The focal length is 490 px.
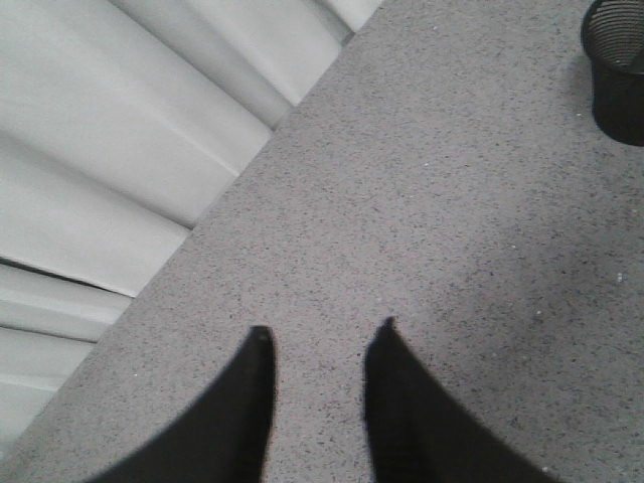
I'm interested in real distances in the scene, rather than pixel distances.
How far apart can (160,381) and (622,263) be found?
449 mm

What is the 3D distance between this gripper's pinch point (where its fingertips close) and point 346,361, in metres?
0.339

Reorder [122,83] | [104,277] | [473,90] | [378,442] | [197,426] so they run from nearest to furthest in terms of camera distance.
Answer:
[197,426]
[378,442]
[122,83]
[473,90]
[104,277]

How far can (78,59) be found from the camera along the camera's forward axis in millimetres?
405

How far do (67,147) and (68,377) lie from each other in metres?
0.294

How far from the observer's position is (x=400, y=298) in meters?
0.441

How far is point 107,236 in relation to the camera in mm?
524

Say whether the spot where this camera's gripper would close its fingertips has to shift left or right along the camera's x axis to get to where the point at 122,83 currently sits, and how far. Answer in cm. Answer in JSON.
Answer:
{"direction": "left", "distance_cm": 17.3}

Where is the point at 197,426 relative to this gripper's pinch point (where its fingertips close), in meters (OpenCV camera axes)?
(-0.018, -0.003, -0.044)

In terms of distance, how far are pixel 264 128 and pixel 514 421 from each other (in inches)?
15.63

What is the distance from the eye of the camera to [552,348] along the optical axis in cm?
36.9

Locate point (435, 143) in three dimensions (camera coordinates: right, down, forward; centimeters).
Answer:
(10.9, -7.6, 48.4)

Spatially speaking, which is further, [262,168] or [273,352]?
[262,168]

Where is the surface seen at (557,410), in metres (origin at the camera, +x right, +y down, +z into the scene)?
(0.165, 0.133, 0.353)

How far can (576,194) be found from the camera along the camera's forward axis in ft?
1.324

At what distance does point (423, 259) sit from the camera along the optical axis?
44.5 centimetres

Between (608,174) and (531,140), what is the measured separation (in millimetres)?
68

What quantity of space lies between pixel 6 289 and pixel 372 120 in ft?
1.322

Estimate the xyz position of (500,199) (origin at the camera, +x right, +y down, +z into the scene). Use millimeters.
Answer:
(154, -19, 432)

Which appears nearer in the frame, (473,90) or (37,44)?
(37,44)

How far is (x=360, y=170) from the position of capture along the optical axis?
513mm

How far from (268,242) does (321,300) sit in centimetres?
9.8

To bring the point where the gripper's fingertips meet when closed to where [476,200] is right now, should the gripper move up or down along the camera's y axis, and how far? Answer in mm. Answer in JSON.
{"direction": "up", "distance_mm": 52}

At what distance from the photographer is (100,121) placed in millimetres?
465

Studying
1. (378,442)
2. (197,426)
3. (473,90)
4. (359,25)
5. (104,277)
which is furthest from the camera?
(359,25)

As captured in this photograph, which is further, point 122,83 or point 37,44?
point 122,83

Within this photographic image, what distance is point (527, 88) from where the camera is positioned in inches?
18.11
